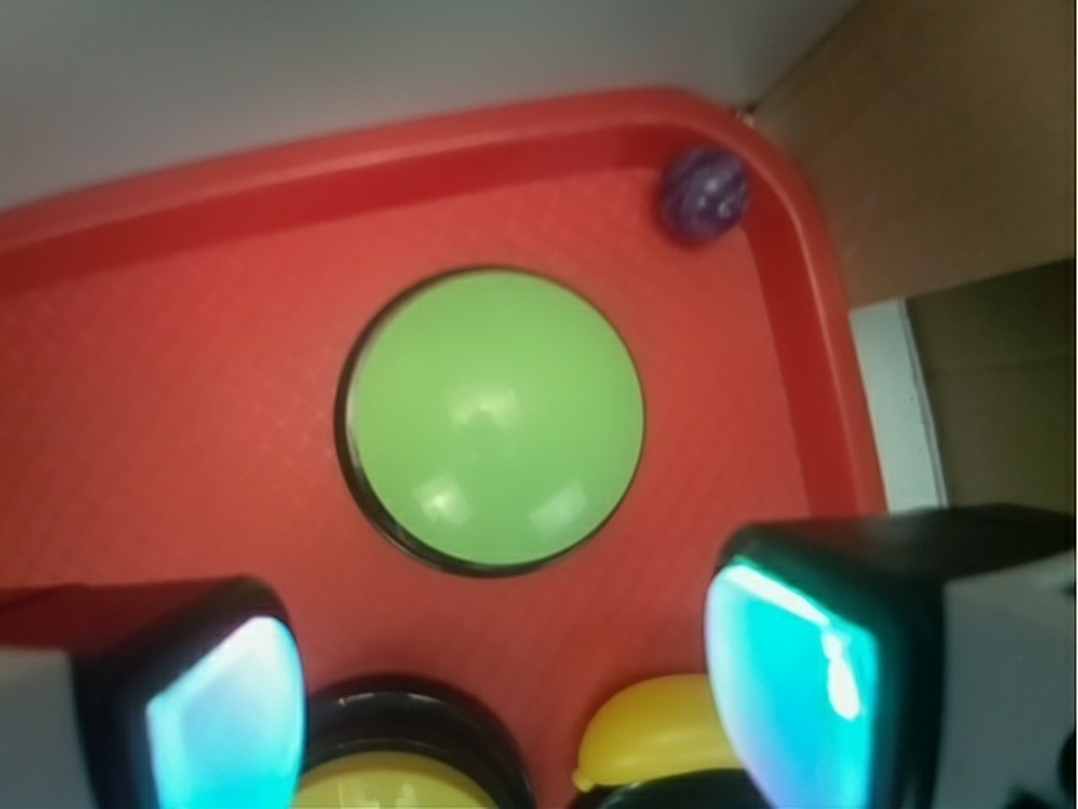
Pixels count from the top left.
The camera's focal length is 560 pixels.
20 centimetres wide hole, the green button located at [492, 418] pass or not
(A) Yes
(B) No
A
